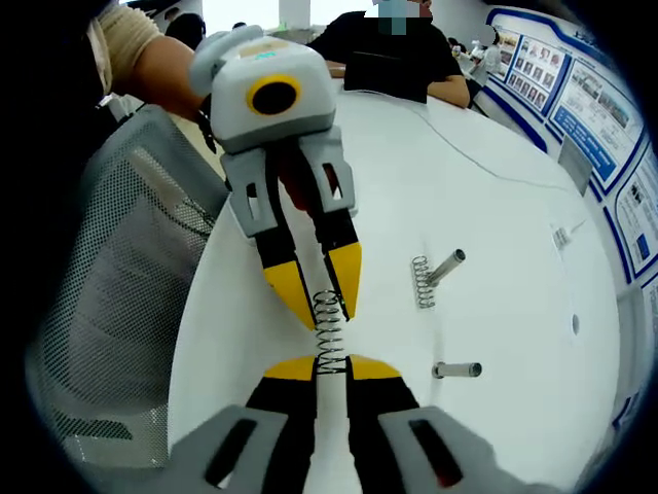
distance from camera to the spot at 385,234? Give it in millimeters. 231mm
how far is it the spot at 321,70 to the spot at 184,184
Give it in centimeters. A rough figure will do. 21cm
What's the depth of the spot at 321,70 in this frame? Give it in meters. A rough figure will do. 0.08m
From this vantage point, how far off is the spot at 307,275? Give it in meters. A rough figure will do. 0.20m
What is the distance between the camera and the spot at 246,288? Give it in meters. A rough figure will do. 0.19m
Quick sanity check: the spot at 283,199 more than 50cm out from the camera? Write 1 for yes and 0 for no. 0
